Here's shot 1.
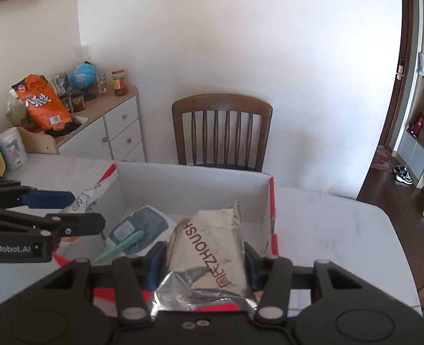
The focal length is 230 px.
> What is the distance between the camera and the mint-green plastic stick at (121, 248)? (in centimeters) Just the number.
31.1
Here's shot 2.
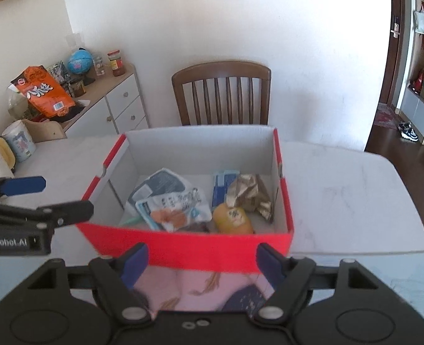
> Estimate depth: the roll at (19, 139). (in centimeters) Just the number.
57.9
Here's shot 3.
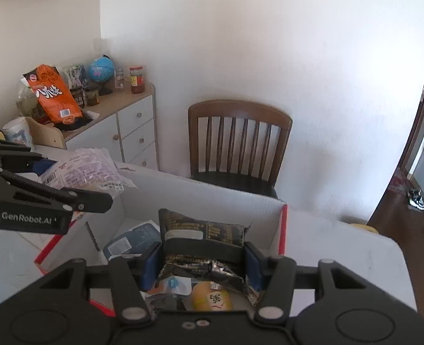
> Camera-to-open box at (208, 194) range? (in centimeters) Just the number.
34.2
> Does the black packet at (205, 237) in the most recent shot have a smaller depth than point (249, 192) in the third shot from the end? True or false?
true
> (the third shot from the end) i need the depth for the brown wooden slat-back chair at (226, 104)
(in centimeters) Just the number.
102.4
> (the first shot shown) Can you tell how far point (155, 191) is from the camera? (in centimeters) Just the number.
41.3
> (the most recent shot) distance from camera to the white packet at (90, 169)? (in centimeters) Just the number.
17.2
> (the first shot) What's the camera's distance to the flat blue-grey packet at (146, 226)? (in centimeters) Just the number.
34.8
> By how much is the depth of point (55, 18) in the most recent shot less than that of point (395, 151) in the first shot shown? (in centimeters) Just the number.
153.0
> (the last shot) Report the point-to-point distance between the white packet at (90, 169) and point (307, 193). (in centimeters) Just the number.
116.1
